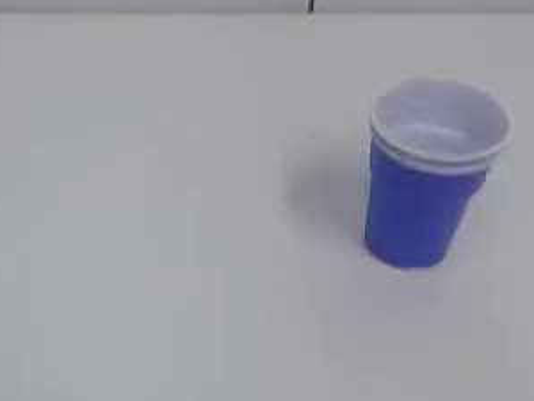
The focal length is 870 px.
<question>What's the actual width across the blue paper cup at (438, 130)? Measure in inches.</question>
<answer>Best guess: 2.4 inches.</answer>
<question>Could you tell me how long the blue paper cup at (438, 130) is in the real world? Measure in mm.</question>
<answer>It's 104 millimeters long.</answer>
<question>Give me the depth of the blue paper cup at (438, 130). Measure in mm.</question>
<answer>That's 503 millimeters.</answer>
